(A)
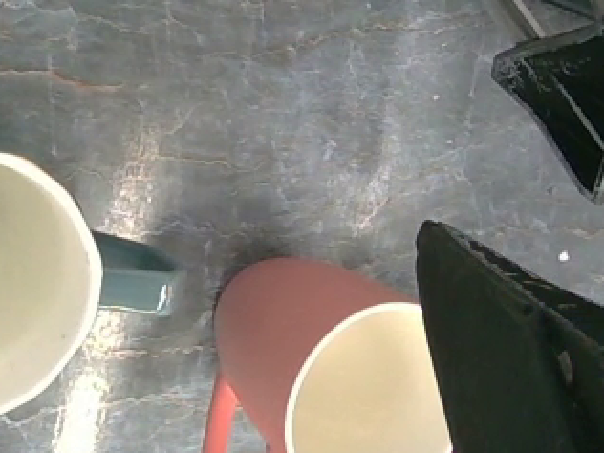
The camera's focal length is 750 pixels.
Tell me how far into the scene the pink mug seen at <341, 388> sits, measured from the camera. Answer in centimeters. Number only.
34.1
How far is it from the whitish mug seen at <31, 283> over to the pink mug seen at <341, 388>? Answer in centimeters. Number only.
15.5
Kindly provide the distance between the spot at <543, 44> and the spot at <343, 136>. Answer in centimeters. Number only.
11.5
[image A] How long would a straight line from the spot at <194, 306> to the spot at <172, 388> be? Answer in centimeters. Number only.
4.2
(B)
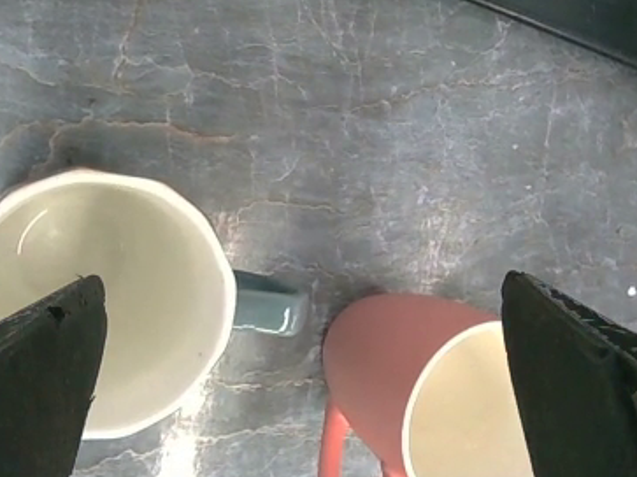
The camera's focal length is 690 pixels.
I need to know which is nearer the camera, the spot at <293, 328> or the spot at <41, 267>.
spot at <293, 328>
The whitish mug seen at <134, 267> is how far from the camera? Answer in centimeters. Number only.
27.3
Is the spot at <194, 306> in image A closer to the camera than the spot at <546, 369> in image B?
no
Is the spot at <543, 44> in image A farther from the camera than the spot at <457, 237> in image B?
no
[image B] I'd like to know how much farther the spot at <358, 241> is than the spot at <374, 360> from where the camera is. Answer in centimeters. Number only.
6.4
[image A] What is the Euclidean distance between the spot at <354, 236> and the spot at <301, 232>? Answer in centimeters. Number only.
3.1
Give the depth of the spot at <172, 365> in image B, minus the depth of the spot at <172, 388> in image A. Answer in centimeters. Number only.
-14.0
